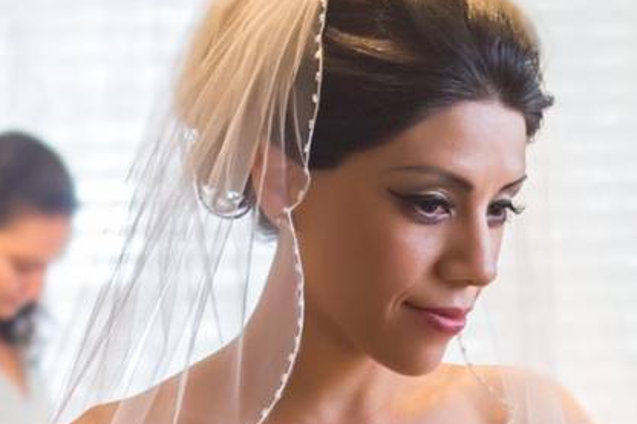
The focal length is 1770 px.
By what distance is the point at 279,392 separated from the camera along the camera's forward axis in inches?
63.1

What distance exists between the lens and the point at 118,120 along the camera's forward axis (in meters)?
4.28

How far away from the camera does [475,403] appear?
1771mm

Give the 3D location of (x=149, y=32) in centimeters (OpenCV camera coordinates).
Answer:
(-40, -43, 429)

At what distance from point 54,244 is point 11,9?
951 mm

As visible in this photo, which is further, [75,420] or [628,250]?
[628,250]

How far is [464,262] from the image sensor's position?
147cm

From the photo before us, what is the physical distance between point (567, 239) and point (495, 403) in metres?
2.05

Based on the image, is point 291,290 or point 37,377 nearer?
point 291,290

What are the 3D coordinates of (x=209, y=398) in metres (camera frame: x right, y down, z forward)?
(-0.10, 0.17, 1.63)

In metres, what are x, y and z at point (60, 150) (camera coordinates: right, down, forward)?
(-0.62, -0.15, 4.27)

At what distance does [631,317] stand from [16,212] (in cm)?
144

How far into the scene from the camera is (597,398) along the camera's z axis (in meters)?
1.82

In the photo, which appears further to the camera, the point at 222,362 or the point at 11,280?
the point at 11,280

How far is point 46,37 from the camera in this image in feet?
14.2

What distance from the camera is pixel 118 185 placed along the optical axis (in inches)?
167

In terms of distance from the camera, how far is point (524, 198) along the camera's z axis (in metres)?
1.72

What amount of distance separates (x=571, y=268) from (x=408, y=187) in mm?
1764

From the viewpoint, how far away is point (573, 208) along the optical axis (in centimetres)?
402

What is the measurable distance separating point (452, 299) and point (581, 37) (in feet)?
8.95

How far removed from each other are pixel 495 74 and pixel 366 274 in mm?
206
